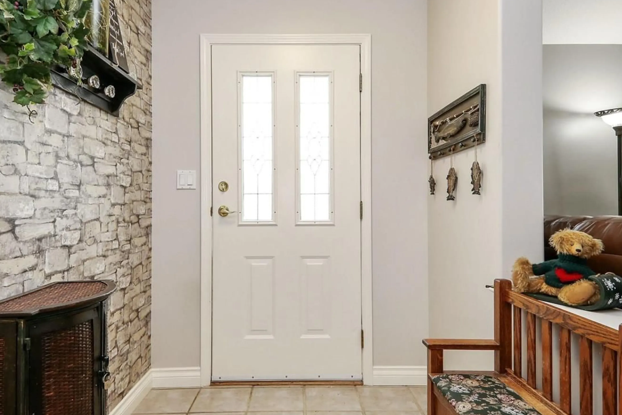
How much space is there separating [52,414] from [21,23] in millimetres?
1098

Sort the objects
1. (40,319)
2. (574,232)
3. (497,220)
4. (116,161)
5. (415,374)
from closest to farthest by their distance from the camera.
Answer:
(40,319) < (574,232) < (497,220) < (116,161) < (415,374)

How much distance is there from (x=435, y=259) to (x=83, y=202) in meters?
1.96

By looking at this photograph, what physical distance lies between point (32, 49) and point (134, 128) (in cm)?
131

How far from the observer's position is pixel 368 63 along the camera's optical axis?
109 inches

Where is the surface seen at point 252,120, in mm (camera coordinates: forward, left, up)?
(2785, 379, 564)

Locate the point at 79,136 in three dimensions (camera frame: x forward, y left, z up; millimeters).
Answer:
(1881, 1019, 311)

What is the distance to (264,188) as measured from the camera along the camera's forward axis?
279cm

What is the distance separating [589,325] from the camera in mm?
1184

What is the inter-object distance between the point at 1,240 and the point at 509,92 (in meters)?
1.95

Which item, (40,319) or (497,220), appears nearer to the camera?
(40,319)

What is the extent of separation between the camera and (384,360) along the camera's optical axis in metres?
2.80

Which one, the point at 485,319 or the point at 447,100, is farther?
the point at 447,100

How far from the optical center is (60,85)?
169 cm

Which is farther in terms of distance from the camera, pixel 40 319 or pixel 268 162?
pixel 268 162

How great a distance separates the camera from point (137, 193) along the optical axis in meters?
2.55

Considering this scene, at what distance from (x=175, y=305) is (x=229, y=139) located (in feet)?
3.69

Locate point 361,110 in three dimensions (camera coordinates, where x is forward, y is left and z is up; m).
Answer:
(2.80, -0.33, 0.63)

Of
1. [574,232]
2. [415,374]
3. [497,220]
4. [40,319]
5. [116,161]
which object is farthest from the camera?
[415,374]

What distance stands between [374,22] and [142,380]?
2.67 meters

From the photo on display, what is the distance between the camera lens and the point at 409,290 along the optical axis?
2819 millimetres

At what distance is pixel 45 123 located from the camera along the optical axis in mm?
1618

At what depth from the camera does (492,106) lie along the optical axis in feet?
6.14
